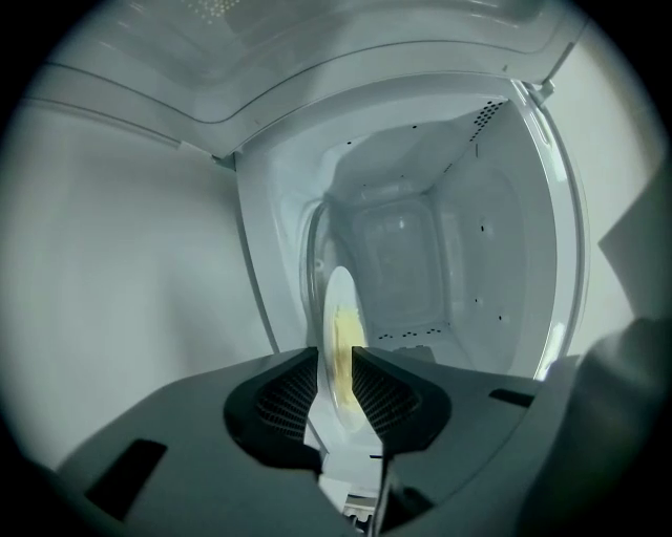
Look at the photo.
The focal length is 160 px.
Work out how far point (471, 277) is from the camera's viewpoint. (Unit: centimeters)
21.2cm
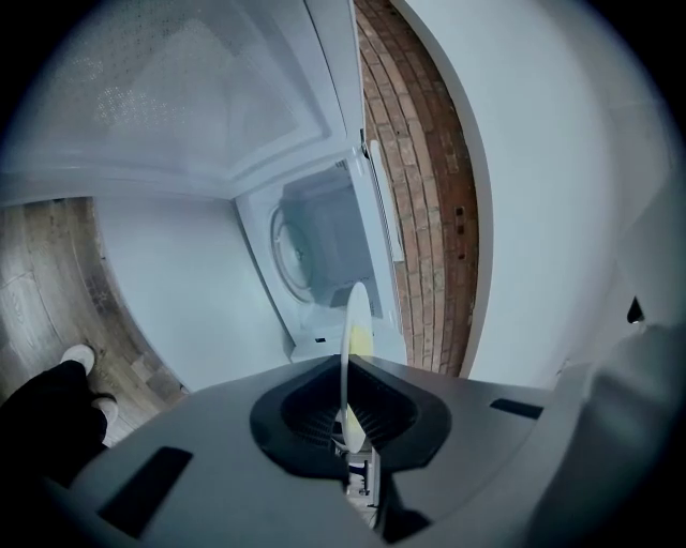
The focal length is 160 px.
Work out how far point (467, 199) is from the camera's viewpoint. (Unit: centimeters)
52.4cm
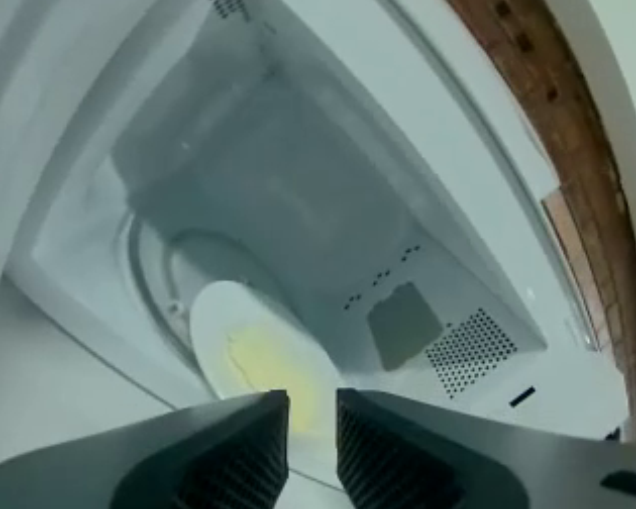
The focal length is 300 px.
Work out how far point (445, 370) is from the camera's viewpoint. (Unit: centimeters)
24.2cm
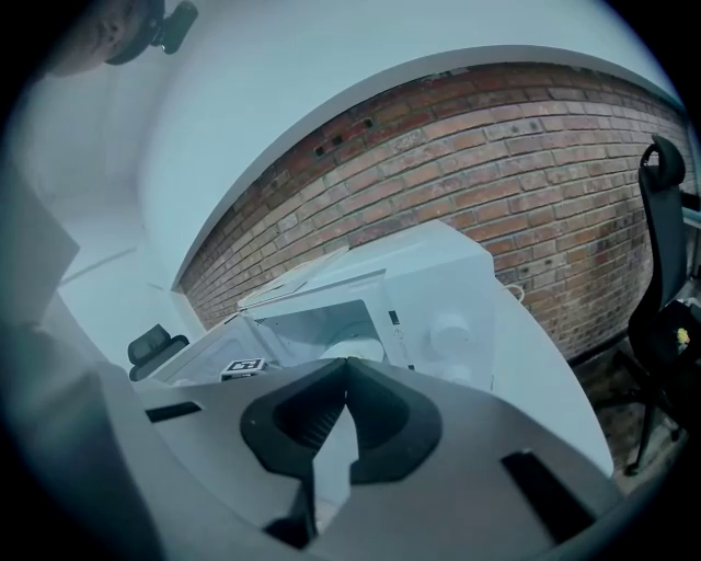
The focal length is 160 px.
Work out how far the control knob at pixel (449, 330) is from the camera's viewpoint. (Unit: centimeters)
13.6cm
